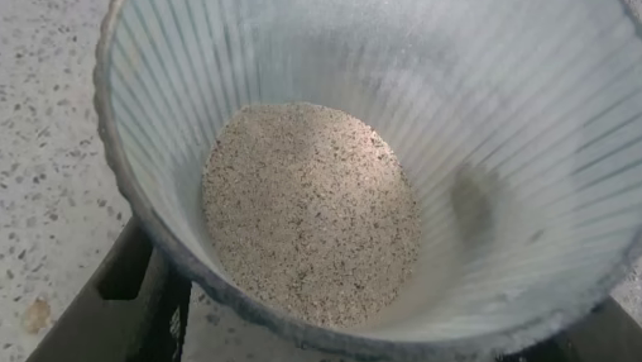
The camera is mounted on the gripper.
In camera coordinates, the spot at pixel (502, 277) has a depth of 10.2 cm.
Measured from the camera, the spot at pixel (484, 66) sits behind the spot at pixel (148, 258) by 4.3 cm.
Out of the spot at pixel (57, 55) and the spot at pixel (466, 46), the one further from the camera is the spot at pixel (57, 55).
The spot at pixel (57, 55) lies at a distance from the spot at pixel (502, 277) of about 20.0 cm.
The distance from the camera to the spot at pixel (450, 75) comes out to 13.8 cm.
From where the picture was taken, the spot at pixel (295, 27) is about 14.1 cm away.
